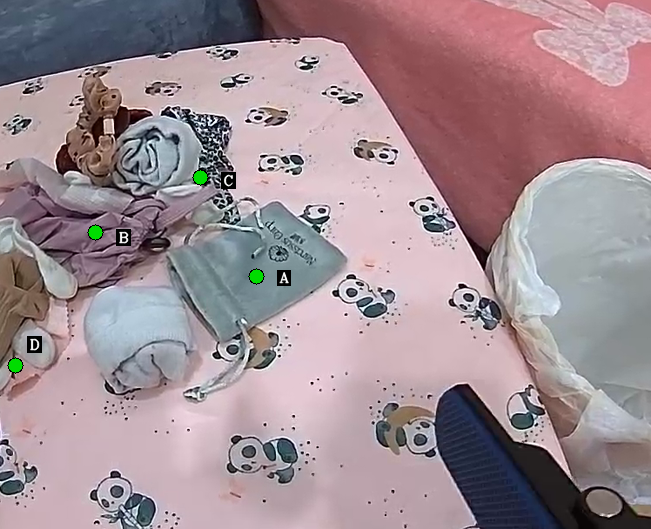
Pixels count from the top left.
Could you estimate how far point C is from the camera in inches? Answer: 15.1
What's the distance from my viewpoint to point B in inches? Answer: 12.1
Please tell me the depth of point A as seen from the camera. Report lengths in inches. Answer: 12.6
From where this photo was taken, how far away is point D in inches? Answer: 10.6
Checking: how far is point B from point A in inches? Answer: 4.1
